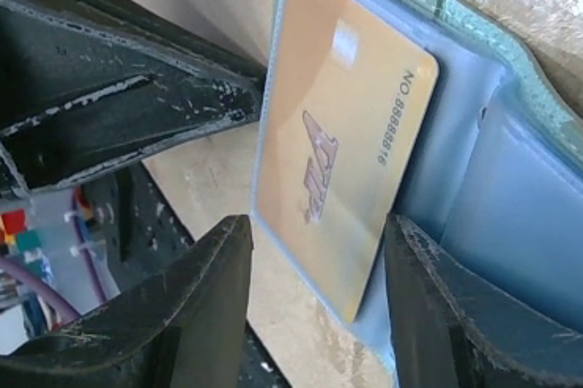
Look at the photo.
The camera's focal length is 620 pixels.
> How far does the hand need to go straight ahead to be even with the golden-tan credit card?
a: 6.6 cm
b: 2.3 cm
c: 3.9 cm
d: 11.2 cm
b
> how far left-right is the golden-tan credit card relative to the hand
Use centimeters.
right by 0.8 cm
